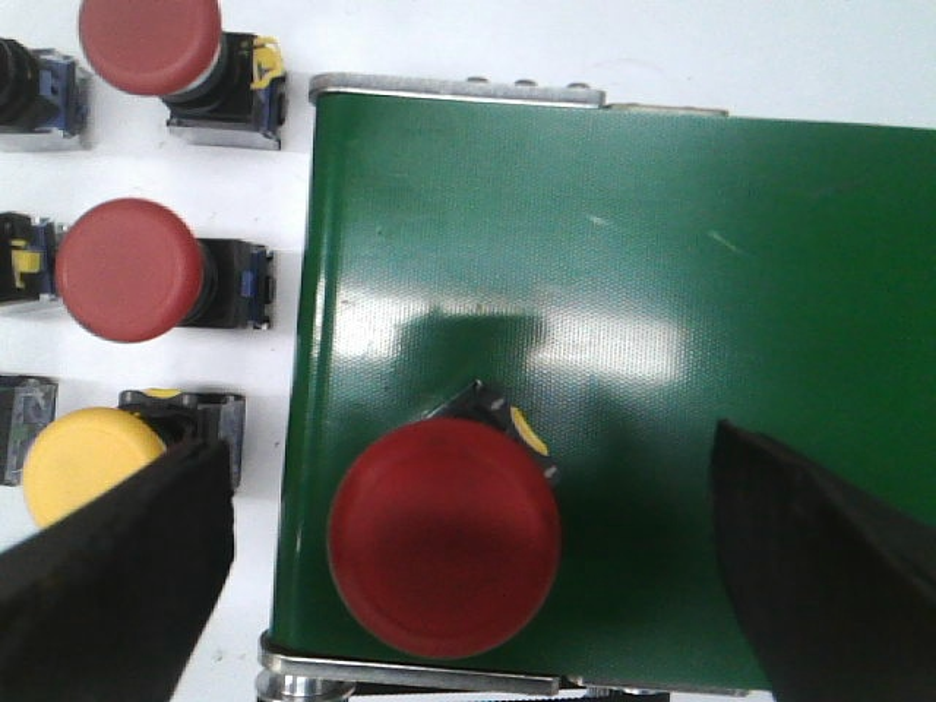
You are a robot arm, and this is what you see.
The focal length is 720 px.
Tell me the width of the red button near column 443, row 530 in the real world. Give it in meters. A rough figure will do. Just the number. 0.04
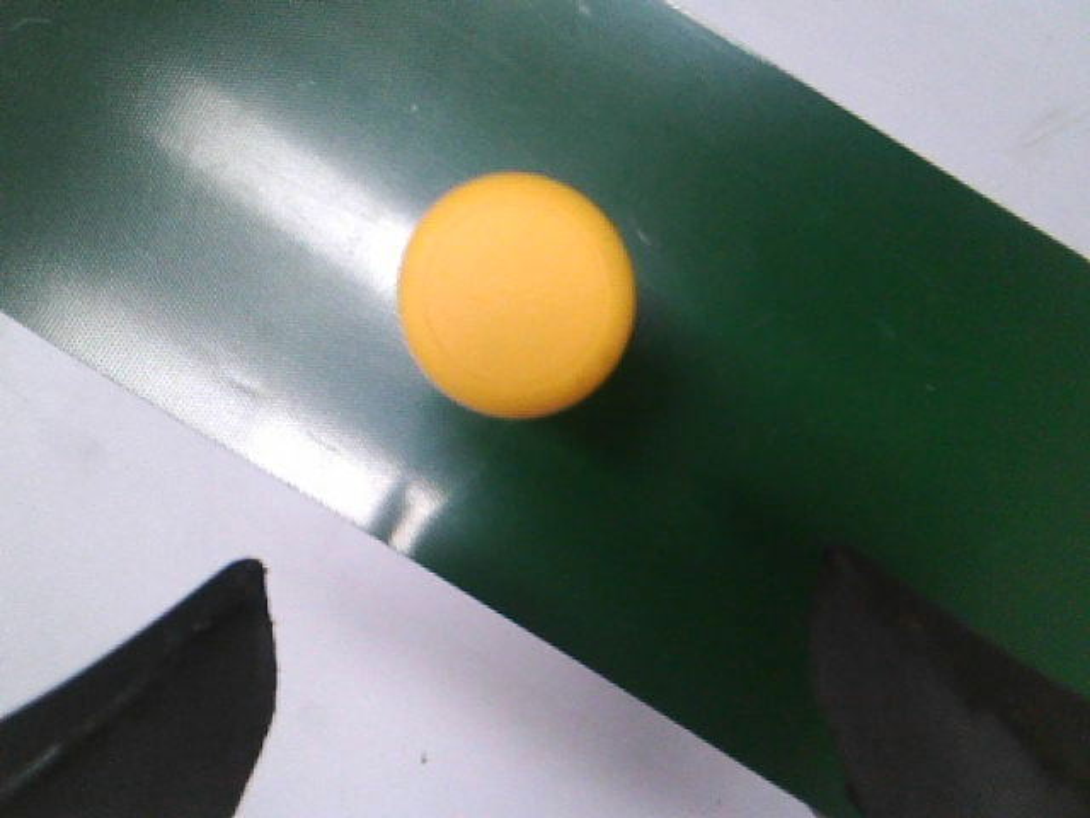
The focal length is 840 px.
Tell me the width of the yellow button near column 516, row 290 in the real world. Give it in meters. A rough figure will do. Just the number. 0.02
